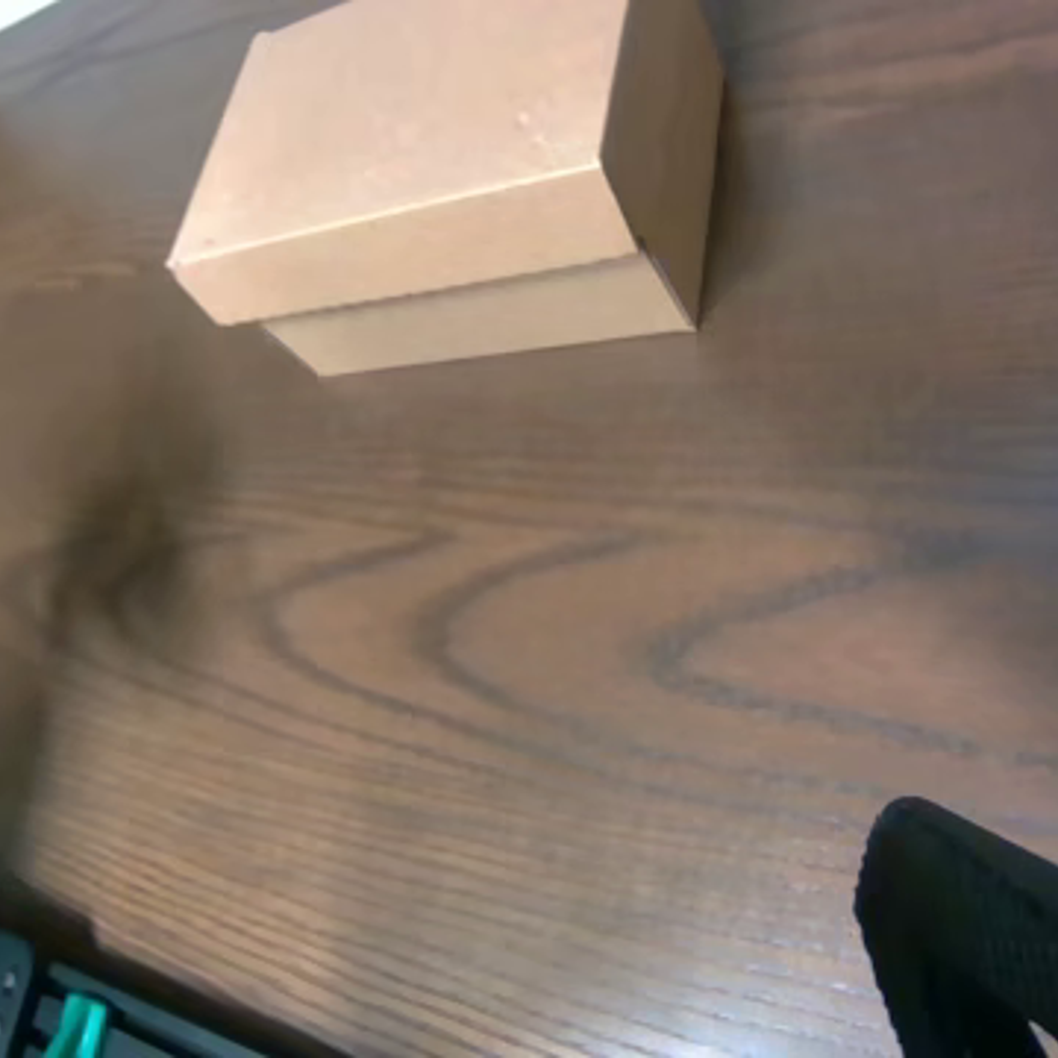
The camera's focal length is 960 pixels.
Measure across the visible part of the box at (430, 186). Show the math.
Physical size ≈ 21.3 cm
Opposite edges: (198, 186), (709, 186)
Size in pixels = 709 - 198 = 511 px
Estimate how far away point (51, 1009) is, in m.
0.401
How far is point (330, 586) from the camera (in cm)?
43.2
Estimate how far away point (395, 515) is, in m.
0.426
